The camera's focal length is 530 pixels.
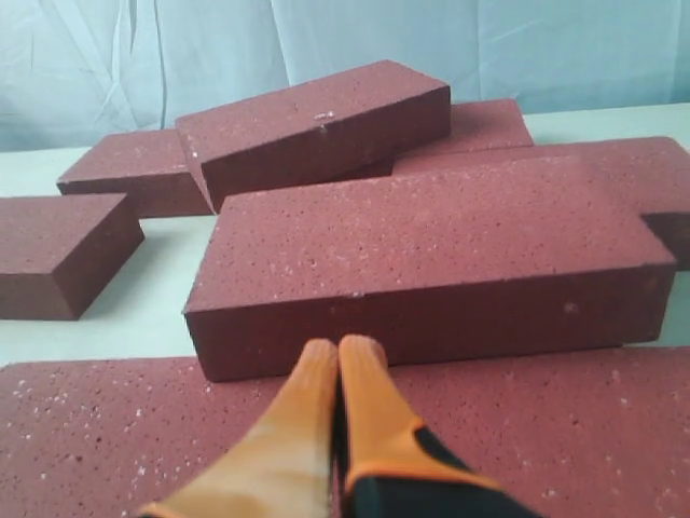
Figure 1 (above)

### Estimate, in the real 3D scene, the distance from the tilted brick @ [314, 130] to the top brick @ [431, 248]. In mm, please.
approximately 200 millimeters

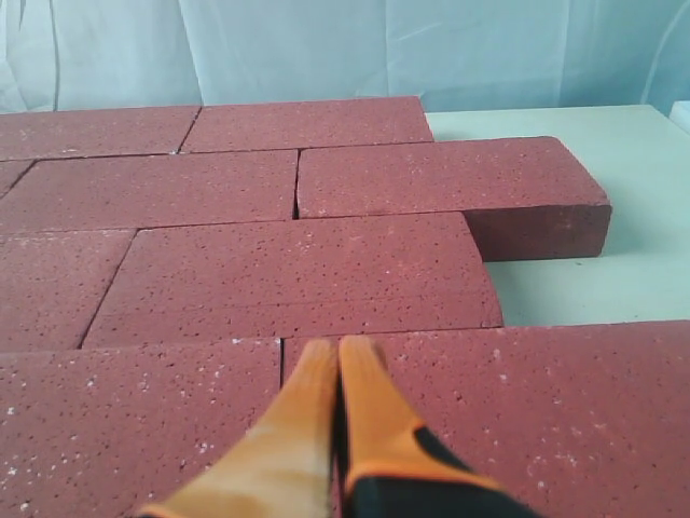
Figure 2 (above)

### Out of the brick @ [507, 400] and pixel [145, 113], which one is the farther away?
pixel [145, 113]

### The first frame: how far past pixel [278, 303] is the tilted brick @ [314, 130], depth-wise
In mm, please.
approximately 181 millimeters

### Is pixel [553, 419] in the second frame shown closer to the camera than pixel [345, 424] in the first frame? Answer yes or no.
no

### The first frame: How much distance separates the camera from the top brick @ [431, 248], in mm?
approximately 282 millimeters

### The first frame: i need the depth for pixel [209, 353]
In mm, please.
approximately 280 millimeters

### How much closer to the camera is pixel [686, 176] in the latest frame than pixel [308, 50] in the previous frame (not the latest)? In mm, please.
161 millimeters

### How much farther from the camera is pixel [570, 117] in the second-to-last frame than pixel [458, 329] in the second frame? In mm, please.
330 millimeters

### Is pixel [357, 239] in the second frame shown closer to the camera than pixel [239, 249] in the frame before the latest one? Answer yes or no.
no

